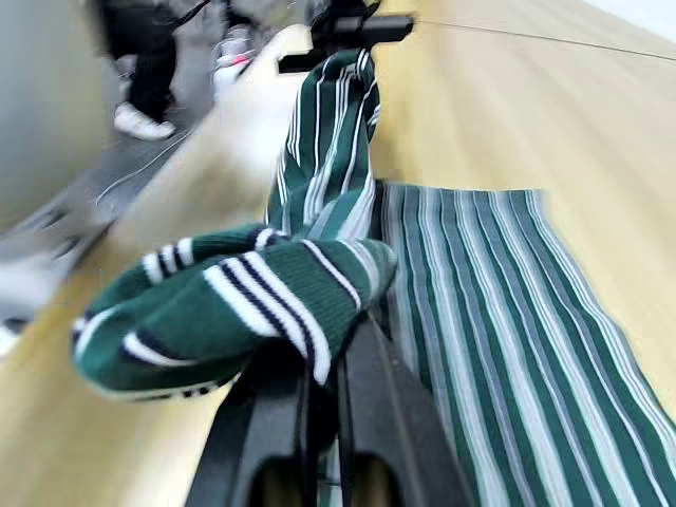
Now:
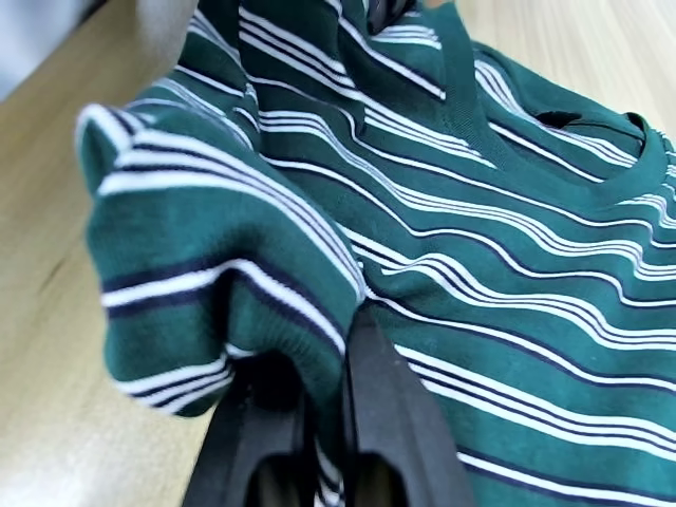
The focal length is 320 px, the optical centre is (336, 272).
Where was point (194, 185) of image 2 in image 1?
moved
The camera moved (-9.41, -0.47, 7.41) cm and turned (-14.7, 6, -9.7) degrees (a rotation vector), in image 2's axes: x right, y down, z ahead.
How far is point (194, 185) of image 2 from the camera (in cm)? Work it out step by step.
In image 1: it moved, so can't triangulate
Estimated depth ≈ 5.3 cm
